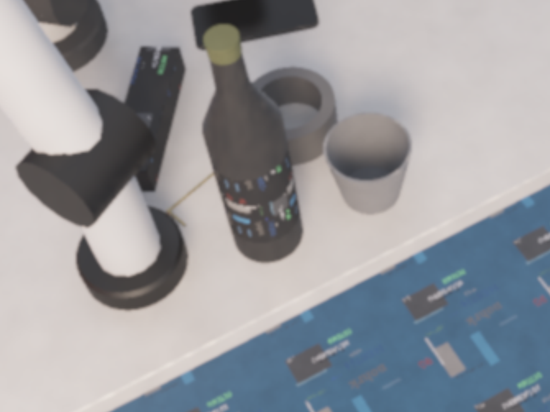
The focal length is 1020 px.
1. Which is farther away in this picture, point 112,81 or point 288,161?
A. point 288,161
B. point 112,81
B
2. Is the phone at 258,13 located more distant from the camera compared to point 403,338?
A. Yes
B. No
B
3. Does point 87,58 or point 150,297 sit farther from the camera?
A. point 150,297
B. point 87,58
B
4. Judging from the image, how far is the phone at 258,13 from point 112,81?
0.2 meters
5. Give the depth of point 105,38 relative to the camera.
A. 2.8 meters
B. 0.3 meters
C. 1.3 meters
D. 0.6 meters
C
6. Could you estimate how far point 187,117 is from the camera?
A. 0.3 meters
B. 0.6 meters
C. 1.2 meters
D. 0.1 meters
C
